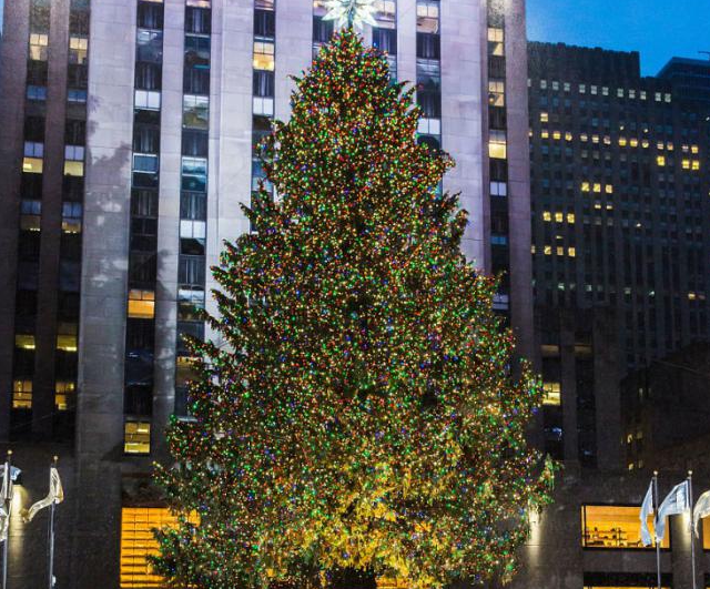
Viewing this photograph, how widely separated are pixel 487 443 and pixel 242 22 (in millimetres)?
40900

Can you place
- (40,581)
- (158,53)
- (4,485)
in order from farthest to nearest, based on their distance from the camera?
1. (158,53)
2. (40,581)
3. (4,485)

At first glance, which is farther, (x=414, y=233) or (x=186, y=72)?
(x=186, y=72)

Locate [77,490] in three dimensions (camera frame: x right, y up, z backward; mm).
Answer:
(-14812, -10466, -63955)

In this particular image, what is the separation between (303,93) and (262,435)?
12.5 m

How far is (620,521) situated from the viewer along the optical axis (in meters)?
68.8

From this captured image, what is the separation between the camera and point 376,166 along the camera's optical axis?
135 ft

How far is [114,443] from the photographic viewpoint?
65.8m

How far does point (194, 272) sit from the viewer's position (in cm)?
6959

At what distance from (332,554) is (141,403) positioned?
31174 mm

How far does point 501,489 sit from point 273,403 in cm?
867

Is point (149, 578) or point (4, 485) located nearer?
point (4, 485)

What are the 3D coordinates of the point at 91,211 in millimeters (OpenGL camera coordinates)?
(-15196, 4798, -69190)

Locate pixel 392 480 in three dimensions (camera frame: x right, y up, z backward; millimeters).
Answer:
(1169, -5864, -37791)

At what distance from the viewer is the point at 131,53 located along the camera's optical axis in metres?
71.9

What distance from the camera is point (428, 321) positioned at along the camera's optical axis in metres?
39.5

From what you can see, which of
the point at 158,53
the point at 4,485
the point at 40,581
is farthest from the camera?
the point at 158,53

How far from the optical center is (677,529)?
6858 cm

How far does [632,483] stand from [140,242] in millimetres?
31650

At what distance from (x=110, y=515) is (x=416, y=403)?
30.2 m

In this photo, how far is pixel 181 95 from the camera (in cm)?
7201

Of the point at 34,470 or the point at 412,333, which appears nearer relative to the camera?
the point at 412,333

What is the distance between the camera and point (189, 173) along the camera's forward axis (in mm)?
71020
